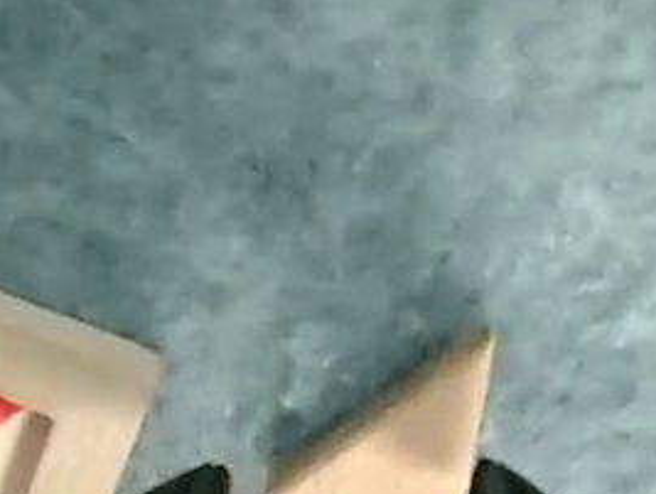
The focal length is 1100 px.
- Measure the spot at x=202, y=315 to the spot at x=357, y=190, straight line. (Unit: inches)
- Straight line: 1 in.
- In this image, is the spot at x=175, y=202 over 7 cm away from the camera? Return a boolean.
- true
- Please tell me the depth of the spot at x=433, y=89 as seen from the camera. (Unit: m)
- 0.13 m, roughly.
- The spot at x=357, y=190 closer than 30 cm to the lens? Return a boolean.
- true
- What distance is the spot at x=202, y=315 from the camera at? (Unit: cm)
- The spot at x=202, y=315 sits about 14 cm away.
